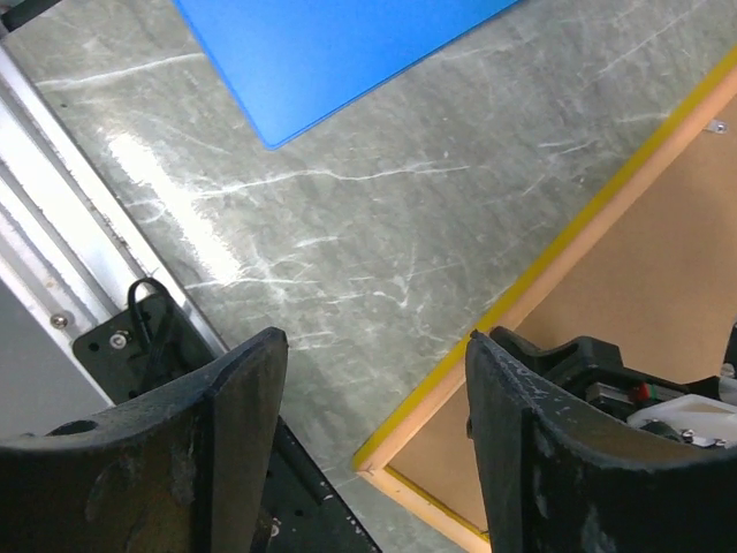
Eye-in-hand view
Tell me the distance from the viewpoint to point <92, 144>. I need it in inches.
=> Approximately 12.2 in.
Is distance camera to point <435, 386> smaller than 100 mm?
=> No.
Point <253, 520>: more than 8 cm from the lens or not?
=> Yes.
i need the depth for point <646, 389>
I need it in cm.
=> Approximately 20.7 cm.
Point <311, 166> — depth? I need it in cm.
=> Approximately 32.0 cm.
